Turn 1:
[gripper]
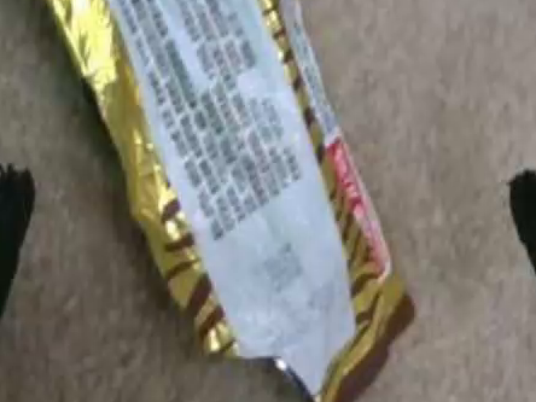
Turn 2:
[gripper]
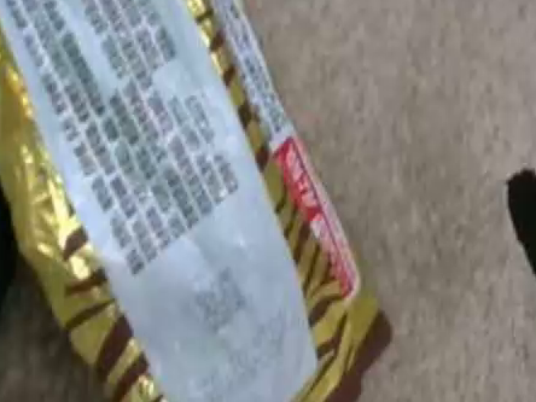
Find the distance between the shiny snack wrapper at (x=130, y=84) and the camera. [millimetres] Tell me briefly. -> About 103 mm.
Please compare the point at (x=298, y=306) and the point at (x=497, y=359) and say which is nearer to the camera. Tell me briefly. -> Going with the point at (x=298, y=306).
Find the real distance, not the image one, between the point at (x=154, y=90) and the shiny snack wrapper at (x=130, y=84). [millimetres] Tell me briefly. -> About 4 mm.
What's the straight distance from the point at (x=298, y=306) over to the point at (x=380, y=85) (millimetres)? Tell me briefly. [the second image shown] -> Looks like 60 mm.
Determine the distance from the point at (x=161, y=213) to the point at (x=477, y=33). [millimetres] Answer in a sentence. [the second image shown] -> I'd say 121 mm.
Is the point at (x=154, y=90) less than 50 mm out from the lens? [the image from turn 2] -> nope
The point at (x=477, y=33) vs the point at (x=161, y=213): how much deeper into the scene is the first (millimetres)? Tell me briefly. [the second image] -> Roughly 79 mm.
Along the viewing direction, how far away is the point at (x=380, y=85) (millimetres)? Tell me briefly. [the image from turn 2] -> Somewhere near 158 mm.
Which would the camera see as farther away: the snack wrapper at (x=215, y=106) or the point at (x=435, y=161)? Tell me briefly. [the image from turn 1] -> Probably the point at (x=435, y=161).
